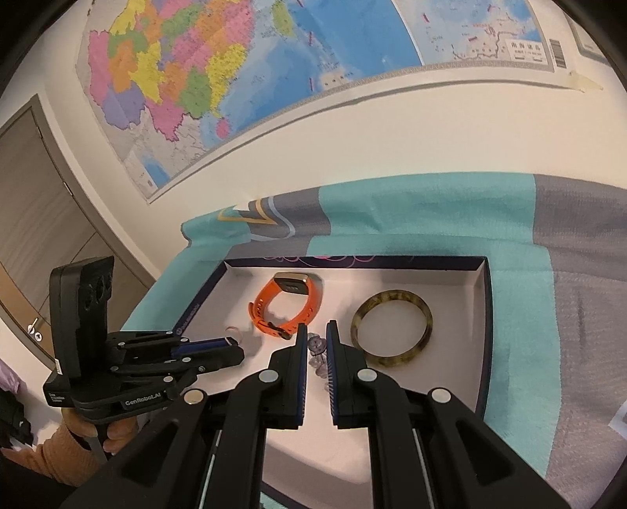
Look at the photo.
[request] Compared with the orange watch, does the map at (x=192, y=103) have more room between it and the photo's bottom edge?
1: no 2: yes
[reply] 2
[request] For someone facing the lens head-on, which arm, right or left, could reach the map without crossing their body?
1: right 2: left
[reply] 1
